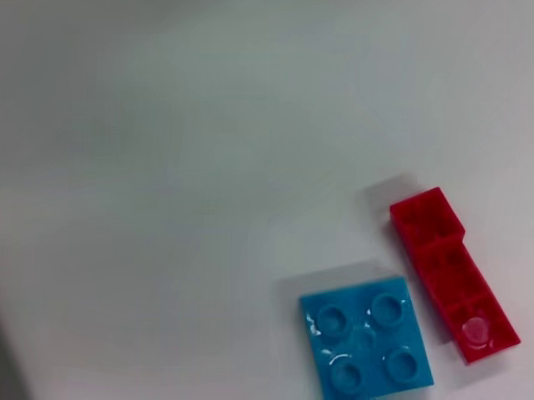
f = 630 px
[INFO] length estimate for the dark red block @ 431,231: 48 millimeters
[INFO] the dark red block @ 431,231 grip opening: 16 millimeters
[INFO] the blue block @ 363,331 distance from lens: 186 millimeters
